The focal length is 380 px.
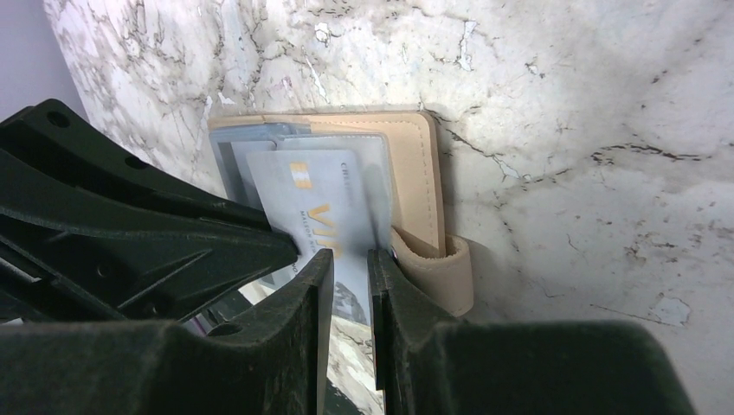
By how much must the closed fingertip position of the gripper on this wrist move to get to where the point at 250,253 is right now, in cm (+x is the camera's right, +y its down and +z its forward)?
(-4.7, 0.1, 1.9)

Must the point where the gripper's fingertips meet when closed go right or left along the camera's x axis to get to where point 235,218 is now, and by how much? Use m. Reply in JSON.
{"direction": "left", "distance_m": 0.055}

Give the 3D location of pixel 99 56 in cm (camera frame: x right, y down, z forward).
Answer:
(-27.0, -15.3, 37.0)

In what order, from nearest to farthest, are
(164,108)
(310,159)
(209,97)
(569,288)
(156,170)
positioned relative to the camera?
(569,288), (310,159), (156,170), (209,97), (164,108)

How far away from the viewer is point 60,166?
0.153 meters

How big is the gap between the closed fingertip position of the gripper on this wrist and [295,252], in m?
0.036

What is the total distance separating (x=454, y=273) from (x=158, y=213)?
12.2 centimetres

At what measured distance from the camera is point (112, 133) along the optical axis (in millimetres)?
478

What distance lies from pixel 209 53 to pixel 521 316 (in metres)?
0.195

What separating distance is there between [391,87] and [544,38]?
49mm

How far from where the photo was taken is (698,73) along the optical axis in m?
0.067

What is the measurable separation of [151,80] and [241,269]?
0.655 ft

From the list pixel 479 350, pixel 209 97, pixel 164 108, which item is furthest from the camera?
pixel 164 108

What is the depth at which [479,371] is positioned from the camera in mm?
31

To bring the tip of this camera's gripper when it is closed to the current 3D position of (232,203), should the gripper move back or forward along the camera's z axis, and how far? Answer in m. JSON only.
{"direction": "forward", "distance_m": 0.024}

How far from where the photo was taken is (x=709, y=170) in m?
0.071

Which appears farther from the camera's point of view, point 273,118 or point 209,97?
point 209,97

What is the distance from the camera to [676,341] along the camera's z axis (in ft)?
0.283

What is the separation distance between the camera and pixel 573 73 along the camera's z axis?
0.266 ft

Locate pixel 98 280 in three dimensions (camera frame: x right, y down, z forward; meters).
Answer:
(-0.115, 0.030, 0.157)

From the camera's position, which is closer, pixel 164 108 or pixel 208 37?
pixel 208 37

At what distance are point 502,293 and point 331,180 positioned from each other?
2.88 inches

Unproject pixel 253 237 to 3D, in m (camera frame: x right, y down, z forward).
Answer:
(-0.052, 0.012, 0.166)

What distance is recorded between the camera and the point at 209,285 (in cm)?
17.8

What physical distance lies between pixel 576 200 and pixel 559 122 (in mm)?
19

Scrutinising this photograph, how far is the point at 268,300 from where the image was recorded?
0.094 m

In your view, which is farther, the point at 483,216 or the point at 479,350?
the point at 483,216
